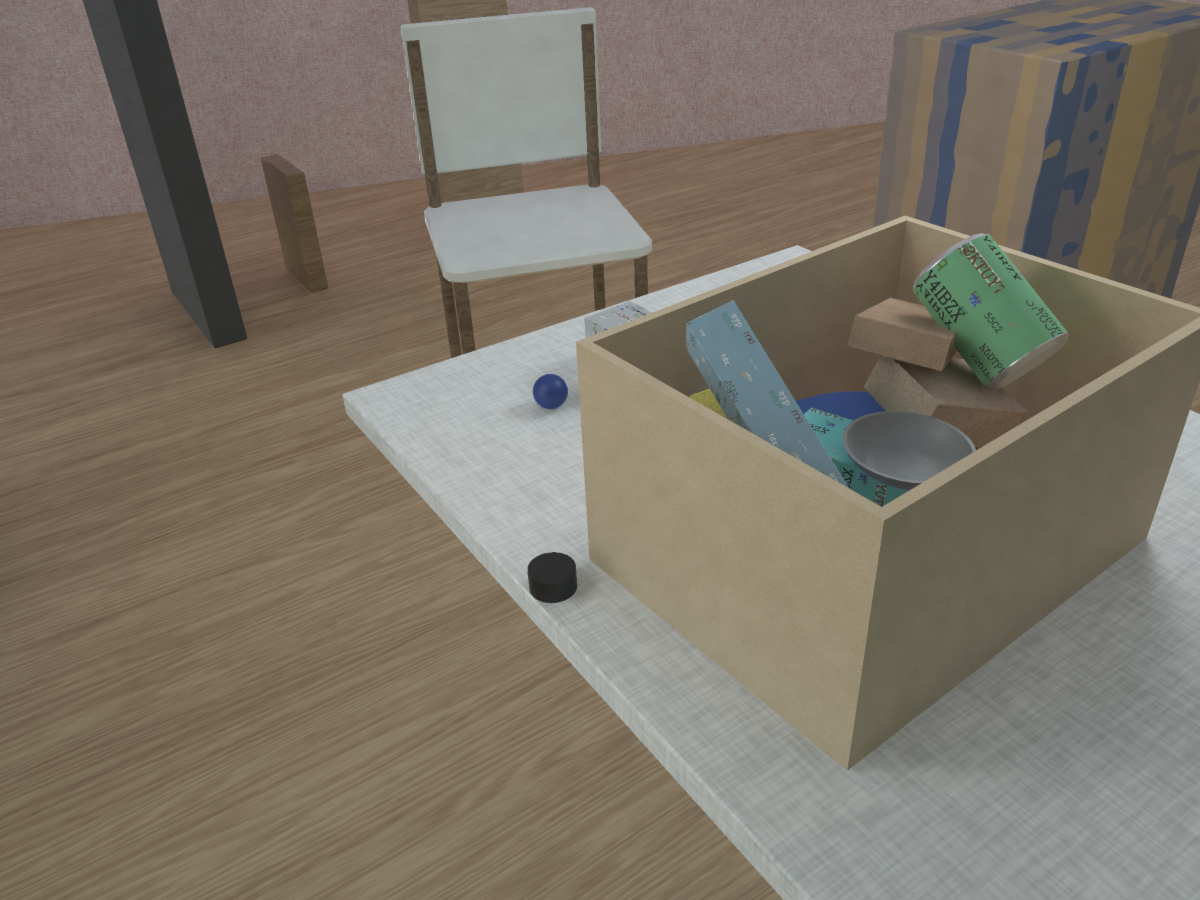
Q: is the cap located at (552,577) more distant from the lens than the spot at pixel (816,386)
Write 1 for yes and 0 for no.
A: 0
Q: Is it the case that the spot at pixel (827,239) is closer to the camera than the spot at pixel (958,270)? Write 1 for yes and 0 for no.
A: 0
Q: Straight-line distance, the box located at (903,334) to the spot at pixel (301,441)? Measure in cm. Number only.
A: 180.3
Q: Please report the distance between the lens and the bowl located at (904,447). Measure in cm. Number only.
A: 75.9
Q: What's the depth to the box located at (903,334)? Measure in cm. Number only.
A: 77.2
